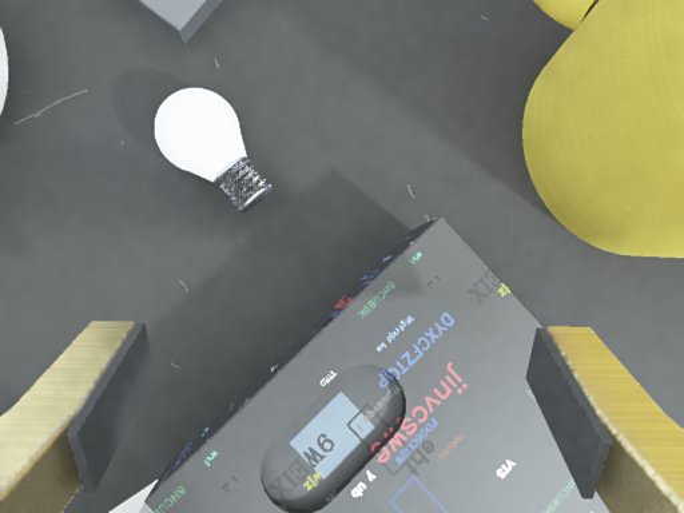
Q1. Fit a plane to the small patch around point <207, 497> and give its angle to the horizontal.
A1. 0°.

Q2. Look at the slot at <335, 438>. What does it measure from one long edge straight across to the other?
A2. 0.02 m.

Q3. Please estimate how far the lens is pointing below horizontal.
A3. 80°.

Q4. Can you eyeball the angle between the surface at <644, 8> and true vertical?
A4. 5°.

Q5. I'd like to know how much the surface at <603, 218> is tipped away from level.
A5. 84°.

